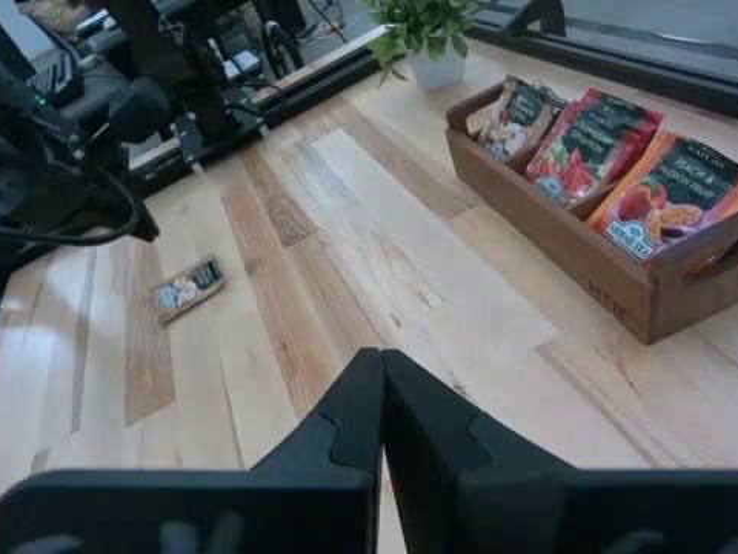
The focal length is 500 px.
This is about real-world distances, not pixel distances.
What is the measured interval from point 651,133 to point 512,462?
0.323 metres

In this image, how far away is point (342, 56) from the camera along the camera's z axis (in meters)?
0.779

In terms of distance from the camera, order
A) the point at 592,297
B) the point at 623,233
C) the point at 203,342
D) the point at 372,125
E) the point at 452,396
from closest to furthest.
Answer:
the point at 452,396 < the point at 623,233 < the point at 592,297 < the point at 203,342 < the point at 372,125

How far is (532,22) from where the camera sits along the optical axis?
0.616m

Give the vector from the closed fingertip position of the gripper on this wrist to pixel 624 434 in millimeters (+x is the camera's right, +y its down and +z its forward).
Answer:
(129, 62, 156)

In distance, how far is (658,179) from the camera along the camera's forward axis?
0.297 m

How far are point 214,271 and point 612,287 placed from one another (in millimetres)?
353

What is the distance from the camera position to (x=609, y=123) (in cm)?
34.0

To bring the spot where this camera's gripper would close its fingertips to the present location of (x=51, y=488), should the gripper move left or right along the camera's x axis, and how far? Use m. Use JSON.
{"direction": "left", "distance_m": 0.025}

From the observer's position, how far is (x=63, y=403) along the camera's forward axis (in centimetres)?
42.6

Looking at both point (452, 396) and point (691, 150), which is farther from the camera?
point (691, 150)

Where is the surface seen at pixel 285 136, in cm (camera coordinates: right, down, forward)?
(-11.6, -19.3, 67.9)

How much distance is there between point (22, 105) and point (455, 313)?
0.332m

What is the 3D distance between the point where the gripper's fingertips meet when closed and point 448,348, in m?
0.236

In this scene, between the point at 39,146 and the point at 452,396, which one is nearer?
the point at 452,396

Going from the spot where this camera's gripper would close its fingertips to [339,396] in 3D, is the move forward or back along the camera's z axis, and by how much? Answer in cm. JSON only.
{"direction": "back", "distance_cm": 3.0}

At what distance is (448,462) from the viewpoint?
0.063 metres

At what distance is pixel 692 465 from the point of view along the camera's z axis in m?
0.246

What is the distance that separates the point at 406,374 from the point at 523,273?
29.4 cm

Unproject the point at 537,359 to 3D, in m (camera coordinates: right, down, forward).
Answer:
(0.102, 0.050, 0.312)

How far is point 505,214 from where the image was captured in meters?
0.411

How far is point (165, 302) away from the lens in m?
0.486

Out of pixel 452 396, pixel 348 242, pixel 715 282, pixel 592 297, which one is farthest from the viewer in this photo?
pixel 348 242

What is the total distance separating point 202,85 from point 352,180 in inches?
10.59

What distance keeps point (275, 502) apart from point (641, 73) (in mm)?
541

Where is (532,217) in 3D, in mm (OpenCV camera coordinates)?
(116, -42, 365)
